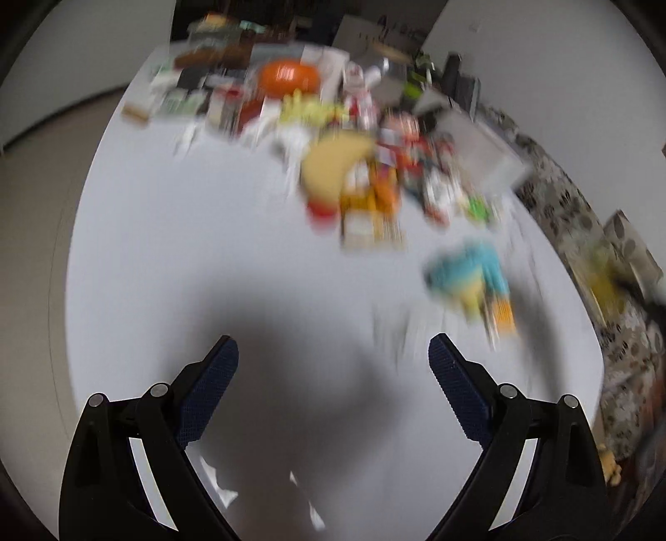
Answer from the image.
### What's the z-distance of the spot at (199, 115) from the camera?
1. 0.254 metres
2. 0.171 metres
1

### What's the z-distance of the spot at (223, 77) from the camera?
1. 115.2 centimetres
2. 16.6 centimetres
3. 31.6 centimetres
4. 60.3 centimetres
3

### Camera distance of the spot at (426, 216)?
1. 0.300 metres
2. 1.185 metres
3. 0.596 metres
1

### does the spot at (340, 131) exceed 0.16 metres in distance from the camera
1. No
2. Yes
2

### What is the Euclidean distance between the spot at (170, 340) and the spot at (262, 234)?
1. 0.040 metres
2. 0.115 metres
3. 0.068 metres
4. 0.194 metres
2

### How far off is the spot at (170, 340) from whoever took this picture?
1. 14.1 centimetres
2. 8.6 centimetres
1

